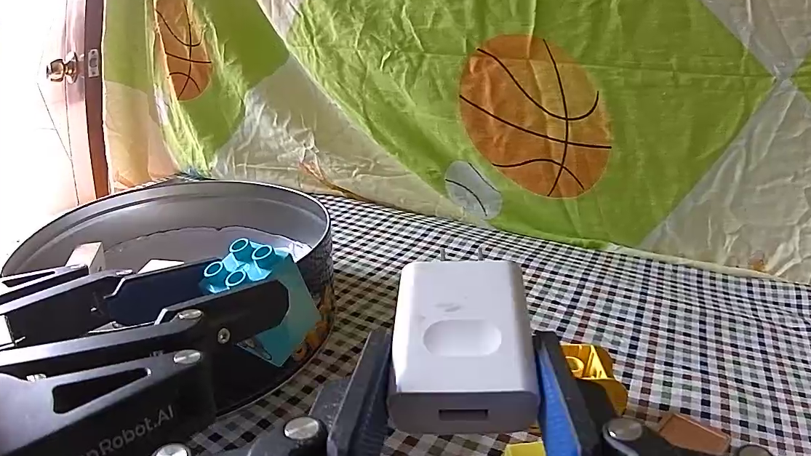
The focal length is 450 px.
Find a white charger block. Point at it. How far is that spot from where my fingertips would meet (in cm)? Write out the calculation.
Where the fingertips would meet: at (463, 351), depth ≈ 12.9 cm
White charger block: at (464, 358), depth ≈ 10.6 cm
Ahead = object depth - fingertip depth = 10.6 - 12.9 = -2.3 cm
Right of the fingertips ≈ 0.0 cm
Down from the fingertips ≈ -0.5 cm
Straight-line distance = sqrt(ahead^2 + right^2 + down^2) = sqrt((-2.3)^2 + 0.0^2 + (-0.5)^2) = 2.4 cm
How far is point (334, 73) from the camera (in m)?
0.476
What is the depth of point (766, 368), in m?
0.265
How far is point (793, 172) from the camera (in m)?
0.345
